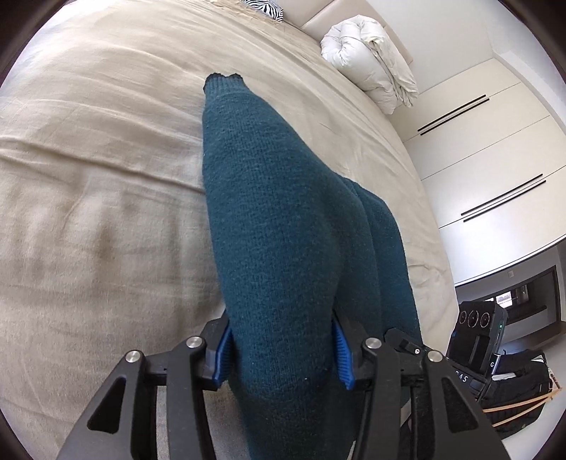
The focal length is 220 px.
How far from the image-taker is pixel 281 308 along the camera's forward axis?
0.082 m

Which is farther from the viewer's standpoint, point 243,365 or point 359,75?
point 359,75

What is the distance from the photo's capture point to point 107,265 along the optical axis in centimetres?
8.2

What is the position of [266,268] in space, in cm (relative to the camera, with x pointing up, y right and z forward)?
(-1.0, -0.7, 8.6)

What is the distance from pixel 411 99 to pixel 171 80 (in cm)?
155.3

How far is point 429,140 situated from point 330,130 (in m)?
2.059

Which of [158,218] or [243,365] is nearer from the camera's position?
[243,365]

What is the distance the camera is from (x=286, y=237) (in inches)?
3.53

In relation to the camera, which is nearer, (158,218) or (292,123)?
(158,218)

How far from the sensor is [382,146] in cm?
60.9

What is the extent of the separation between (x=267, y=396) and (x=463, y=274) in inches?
77.24

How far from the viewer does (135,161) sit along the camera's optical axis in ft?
0.350

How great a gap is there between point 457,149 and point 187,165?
2.270 meters

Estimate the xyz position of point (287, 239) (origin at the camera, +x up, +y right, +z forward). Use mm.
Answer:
(2, 2, 90)

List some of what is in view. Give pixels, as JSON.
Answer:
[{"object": "bed", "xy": [99, 184]}]

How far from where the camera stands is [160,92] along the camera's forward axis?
0.432 feet

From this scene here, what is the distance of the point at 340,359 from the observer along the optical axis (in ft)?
0.260

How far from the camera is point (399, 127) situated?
1911mm
